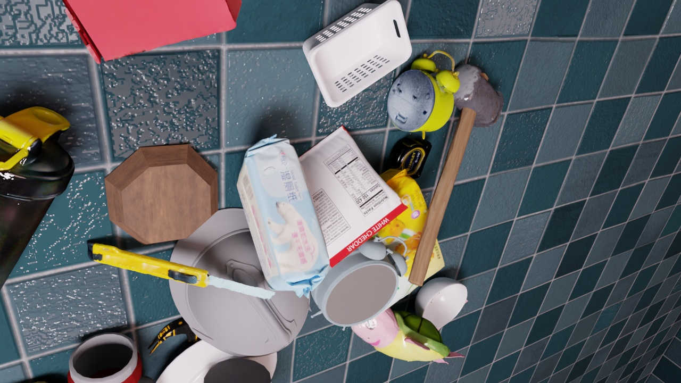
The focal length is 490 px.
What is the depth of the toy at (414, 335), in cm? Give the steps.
Edges: (361, 323), (464, 357)
Actual size across the line of sight ≈ 19.6 cm
Apparent size = √((464 - 361)² + (357 - 323)²) = 108 px
Distance = focal length × actual size / apparent size = 490 × 19.6 / 108 = 88.9 cm
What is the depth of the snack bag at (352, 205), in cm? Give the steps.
Edges: (305, 152), (370, 237)
Actual size across the line of sight ≈ 14.4 cm
Apparent size = √((370 - 305)² + (237 - 152)²) = 107 px
Distance = focal length × actual size / apparent size = 490 × 14.4 / 107 = 65.9 cm
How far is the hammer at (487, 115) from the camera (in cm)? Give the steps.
Edges: (472, 64), (421, 284)
Actual size across the line of sight ≈ 32.8 cm
Apparent size = √((472 - 421)² + (284 - 64)²) = 226 px
Distance = focal length × actual size / apparent size = 490 × 32.8 / 226 = 71.1 cm
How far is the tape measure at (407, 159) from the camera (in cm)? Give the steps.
Edges: (427, 140), (412, 177)
Actual size across the line of sight ≈ 6.1 cm
Apparent size = √((427 - 412)² + (177 - 140)²) = 40 px
Distance = focal length × actual size / apparent size = 490 × 6.1 / 40 = 74.7 cm
